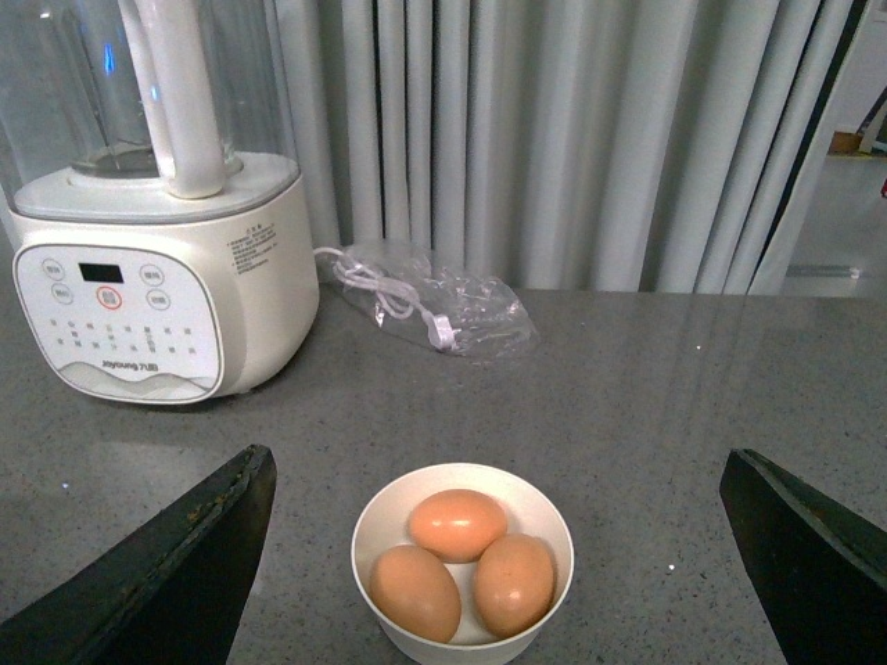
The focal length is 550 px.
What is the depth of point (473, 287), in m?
0.573
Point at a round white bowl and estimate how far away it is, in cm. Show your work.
Pixel: (380, 529)
Endpoints: (352, 563), (573, 563)
Span in pixels = 573 − 352 = 221 px
Real span ≈ 11.6 cm
Distance from the camera = focal length × real span ÷ span in pixels = 550 × 11.6 ÷ 221 = 28.9 cm
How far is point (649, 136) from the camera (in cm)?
58.6
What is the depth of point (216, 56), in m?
0.395
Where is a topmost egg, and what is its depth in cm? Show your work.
Pixel: (458, 522)
Endpoints: (431, 496), (482, 550)
Span in pixels = √((482 − 431)² + (550 − 496)²) = 74 px
Real span ≈ 4.4 cm
Distance from the camera = focal length × real span ÷ span in pixels = 550 × 4.4 ÷ 74 = 32.7 cm
